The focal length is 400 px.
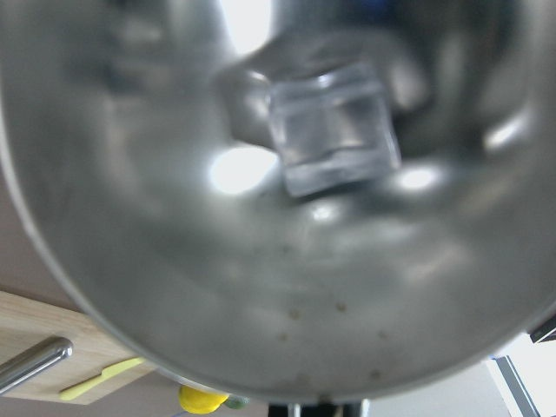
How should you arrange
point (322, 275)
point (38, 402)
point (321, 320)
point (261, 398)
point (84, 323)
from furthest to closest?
point (38, 402), point (84, 323), point (322, 275), point (321, 320), point (261, 398)

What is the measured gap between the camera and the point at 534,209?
155 mm

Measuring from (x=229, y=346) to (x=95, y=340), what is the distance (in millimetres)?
431

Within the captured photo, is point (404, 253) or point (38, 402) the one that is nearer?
point (404, 253)

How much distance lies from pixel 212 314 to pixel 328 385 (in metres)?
0.04

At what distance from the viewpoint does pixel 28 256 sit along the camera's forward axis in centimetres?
36.9

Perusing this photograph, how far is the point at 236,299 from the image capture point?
0.14 meters

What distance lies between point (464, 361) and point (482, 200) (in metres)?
0.07

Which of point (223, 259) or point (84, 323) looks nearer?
point (223, 259)

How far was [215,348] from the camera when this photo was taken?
0.406 feet

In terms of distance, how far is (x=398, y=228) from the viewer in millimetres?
175

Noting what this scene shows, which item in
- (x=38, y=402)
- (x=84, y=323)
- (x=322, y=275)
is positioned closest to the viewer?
(x=322, y=275)

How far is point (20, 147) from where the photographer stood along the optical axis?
5.18 inches

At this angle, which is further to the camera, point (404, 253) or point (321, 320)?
point (404, 253)

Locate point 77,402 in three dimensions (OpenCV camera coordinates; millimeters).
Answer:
(-313, 304, 622)

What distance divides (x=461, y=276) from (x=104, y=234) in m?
0.13

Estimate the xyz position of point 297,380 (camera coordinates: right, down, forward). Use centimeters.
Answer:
(0.5, 5.0, 11.7)

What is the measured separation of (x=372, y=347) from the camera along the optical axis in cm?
12.8

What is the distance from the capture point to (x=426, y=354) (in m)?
0.12

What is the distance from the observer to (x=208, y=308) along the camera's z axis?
139mm

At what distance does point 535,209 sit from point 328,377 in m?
0.10

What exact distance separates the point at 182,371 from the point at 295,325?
4.1 cm

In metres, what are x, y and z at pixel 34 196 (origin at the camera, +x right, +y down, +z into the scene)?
(-0.078, -0.003, 0.129)
